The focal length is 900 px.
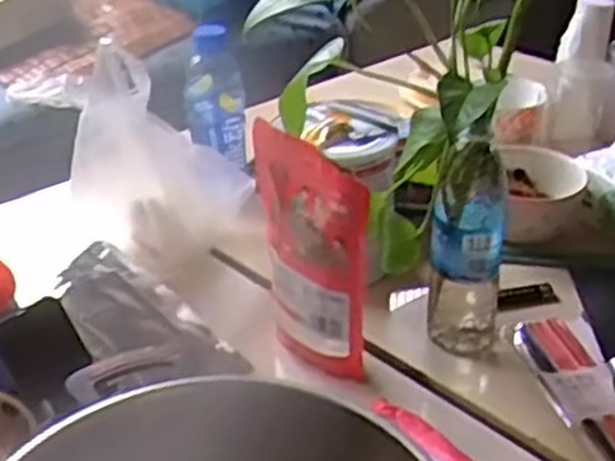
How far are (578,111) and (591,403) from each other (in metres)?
0.543

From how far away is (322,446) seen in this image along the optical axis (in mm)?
662

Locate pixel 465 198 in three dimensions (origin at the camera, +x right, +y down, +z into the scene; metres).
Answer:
(0.136, -0.027, 0.770)

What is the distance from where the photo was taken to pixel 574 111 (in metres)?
1.203

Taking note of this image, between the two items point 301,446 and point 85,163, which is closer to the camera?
point 301,446

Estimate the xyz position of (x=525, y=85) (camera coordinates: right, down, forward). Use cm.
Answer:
(30.1, -20.0, 122.4)

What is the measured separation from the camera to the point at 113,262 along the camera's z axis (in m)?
0.762

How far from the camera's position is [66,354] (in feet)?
2.353

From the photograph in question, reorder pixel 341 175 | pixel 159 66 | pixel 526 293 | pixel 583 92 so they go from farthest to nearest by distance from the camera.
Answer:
1. pixel 159 66
2. pixel 583 92
3. pixel 526 293
4. pixel 341 175

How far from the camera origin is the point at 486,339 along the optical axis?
0.859 metres

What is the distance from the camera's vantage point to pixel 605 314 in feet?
3.302

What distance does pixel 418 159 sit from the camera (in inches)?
28.28

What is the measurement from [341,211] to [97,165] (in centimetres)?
27.0

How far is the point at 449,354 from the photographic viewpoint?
84.5cm

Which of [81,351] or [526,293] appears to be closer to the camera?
[81,351]

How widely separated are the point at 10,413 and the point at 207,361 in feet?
0.522

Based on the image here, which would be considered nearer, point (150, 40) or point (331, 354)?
point (331, 354)

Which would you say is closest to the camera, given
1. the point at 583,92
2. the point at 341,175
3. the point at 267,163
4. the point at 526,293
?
the point at 341,175

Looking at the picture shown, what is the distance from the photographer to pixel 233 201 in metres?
1.004

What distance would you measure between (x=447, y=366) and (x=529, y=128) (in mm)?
466

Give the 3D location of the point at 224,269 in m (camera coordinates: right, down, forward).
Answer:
(-0.092, 0.043, 1.000)

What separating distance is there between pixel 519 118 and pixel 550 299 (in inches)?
14.81

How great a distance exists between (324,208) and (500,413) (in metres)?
0.247
